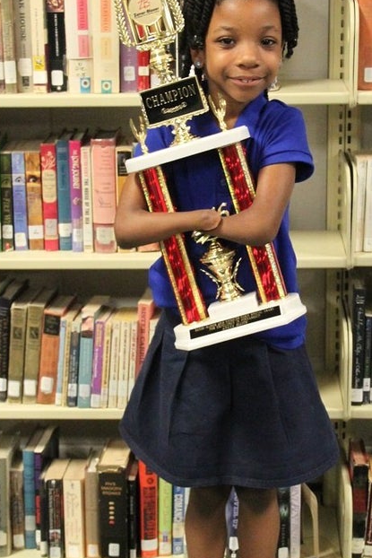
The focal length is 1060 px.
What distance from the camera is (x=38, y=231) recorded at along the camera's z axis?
2366 millimetres

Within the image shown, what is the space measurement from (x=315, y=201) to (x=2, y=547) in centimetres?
111

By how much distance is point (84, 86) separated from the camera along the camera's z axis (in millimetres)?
2253

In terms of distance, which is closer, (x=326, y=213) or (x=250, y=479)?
(x=250, y=479)

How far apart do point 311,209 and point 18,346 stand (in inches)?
30.4

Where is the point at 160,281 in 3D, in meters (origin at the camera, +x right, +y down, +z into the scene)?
(-0.05, 0.00, 1.89)

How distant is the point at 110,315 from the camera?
95.5 inches

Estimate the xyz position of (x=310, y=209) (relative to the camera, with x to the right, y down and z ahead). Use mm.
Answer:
(302, -168, 2557)

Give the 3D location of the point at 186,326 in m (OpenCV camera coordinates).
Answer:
(0.00, 0.08, 1.79)

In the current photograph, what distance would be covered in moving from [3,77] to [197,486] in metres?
0.96

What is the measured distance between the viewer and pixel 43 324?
7.87ft

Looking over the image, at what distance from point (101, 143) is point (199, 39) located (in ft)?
1.83

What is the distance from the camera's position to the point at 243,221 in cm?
172

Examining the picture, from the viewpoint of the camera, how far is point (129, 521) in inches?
96.1

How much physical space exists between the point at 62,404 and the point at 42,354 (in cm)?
12

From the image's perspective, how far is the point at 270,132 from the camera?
1.79 metres

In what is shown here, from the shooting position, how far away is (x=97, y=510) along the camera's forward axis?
246 centimetres

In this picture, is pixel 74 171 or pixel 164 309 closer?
pixel 164 309

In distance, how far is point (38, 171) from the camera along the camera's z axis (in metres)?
2.33

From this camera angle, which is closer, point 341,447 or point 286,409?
point 286,409

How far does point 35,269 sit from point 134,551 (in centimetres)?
70
